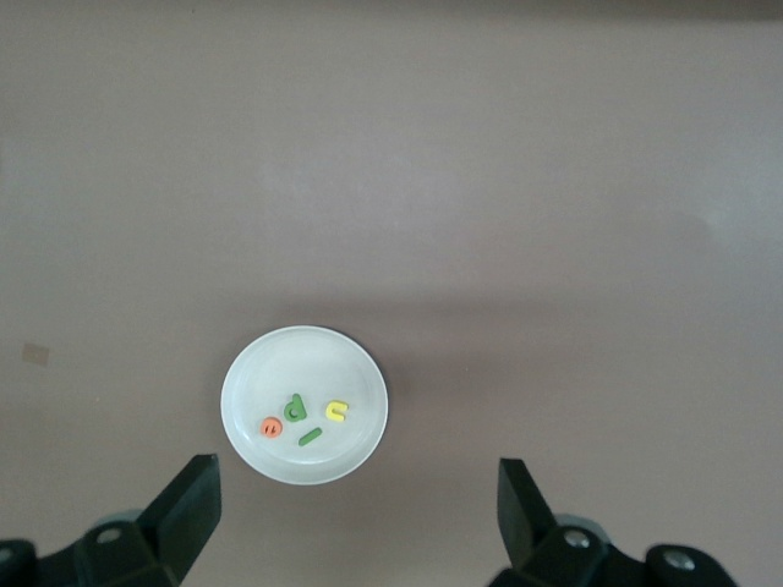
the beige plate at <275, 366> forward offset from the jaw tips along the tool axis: 40.9cm.
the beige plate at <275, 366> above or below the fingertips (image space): Above.
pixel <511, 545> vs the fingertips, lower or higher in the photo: Lower.
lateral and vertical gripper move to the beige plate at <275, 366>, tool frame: 13.0cm left, 7.4cm down.
